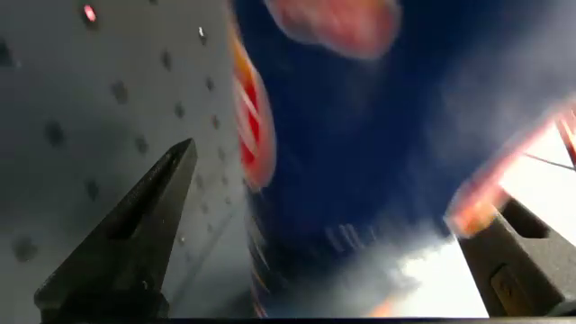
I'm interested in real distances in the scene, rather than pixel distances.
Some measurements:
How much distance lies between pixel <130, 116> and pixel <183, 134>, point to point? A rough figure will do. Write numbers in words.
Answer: three centimetres
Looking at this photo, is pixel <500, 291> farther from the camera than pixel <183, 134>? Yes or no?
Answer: no
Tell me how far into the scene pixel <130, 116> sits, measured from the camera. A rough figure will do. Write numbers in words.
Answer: ten centimetres
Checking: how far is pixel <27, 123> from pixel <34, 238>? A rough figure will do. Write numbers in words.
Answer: three centimetres
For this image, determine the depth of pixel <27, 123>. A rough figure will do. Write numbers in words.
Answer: seven centimetres
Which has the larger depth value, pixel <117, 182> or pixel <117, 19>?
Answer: pixel <117, 182>
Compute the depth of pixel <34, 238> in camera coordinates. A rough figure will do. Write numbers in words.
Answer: eight centimetres
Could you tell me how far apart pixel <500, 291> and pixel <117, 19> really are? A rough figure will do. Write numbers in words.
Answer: fourteen centimetres
